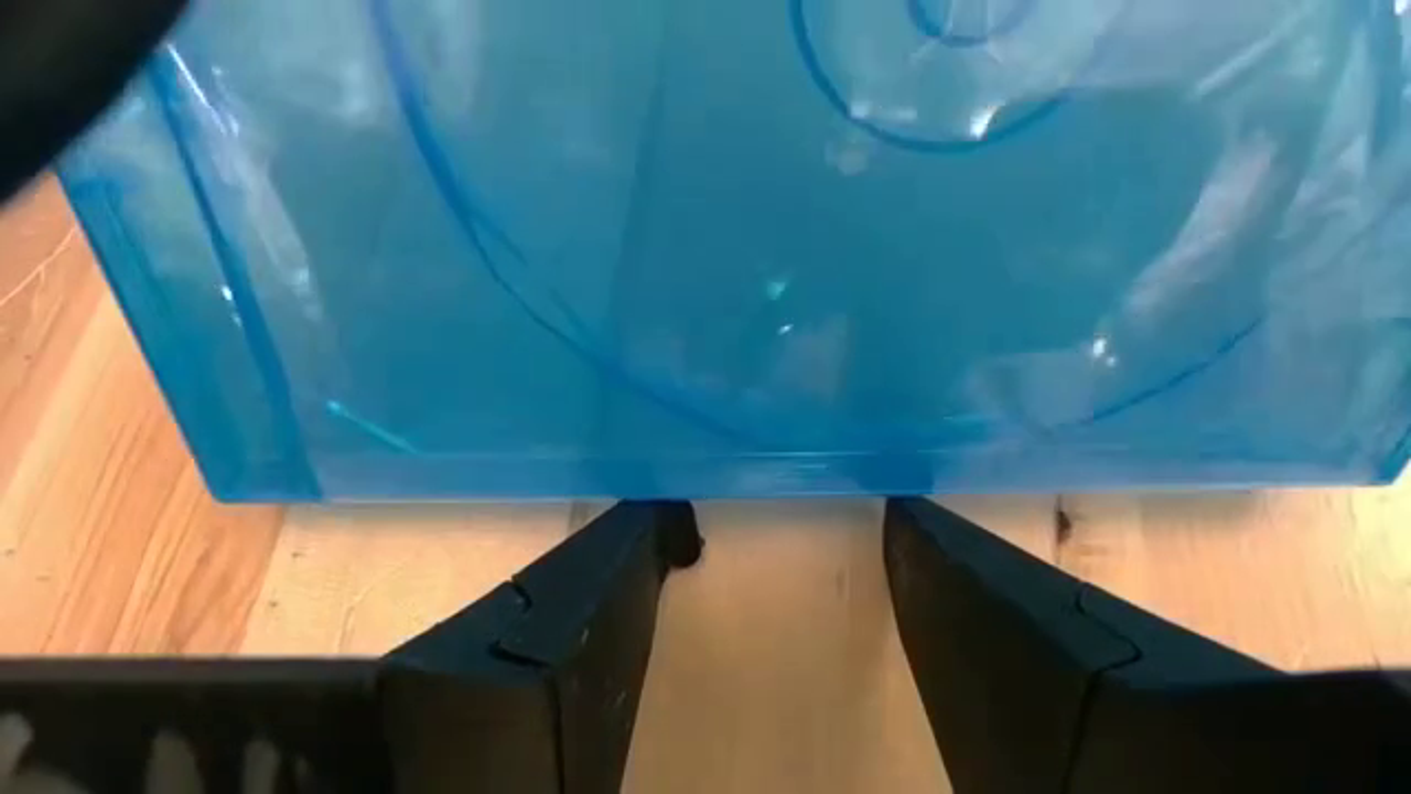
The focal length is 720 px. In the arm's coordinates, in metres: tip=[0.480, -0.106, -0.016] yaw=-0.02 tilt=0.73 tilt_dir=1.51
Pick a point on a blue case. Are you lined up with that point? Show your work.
Blue case: pixel (556, 245)
Going straight down, the gripper lands at: (769, 543)
Error right in the picture: about -0.037 m
Error up in the picture: about 0.047 m
Picture right, in the arm's axes = (cos(yaw), sin(yaw)) = (cos(-0.02), sin(-0.02)) = (1.000, -0.020)
Picture up, in the arm's axes = (-sin(yaw), cos(yaw)) = (0.020, 1.000)
Move = error right * picture right + error up * picture up = -0.037 * (1.000, -0.020) + 0.047 * (0.020, 1.000) = (-0.036, 0.048) m
New position = tip + move = (0.480, -0.106) + (-0.036, 0.048) = (0.444, -0.058) m
Distance to move = sqrt((-0.036)^2 + 0.048^2) = 0.060 m
Lined up (within 0.02 m)? 0.060 >= 0.02, so no
